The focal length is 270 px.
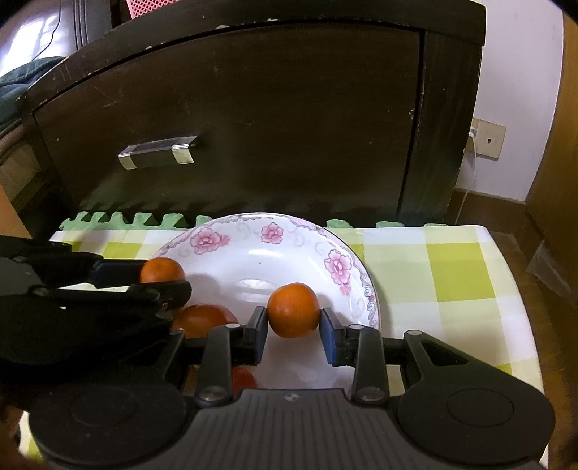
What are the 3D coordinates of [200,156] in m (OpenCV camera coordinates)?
(-0.084, -0.089, 0.230)

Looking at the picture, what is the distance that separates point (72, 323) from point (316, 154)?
7.94 inches

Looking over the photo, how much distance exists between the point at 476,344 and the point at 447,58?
0.675 ft

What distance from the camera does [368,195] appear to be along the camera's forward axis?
0.229 meters

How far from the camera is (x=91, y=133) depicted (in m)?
0.222

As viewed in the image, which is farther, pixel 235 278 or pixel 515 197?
pixel 515 197

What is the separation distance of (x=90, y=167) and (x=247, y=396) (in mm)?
344

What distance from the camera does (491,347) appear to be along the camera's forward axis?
149 mm

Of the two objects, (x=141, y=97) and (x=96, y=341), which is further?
(x=141, y=97)

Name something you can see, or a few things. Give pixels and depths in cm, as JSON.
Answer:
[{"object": "red fruit", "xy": [204, 320], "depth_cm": 14.6}, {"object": "plate", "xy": [253, 260], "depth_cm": 21.7}]

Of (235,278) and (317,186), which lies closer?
(235,278)

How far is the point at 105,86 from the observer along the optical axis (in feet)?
0.592

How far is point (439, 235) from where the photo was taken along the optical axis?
0.216 m

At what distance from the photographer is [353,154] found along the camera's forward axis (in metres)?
0.205

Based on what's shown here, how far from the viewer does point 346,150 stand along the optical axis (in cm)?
20.3

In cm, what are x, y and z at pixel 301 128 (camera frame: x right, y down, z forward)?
(0.9, -9.7, 19.7)

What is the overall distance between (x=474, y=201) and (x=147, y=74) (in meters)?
0.747

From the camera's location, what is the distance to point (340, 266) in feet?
0.607
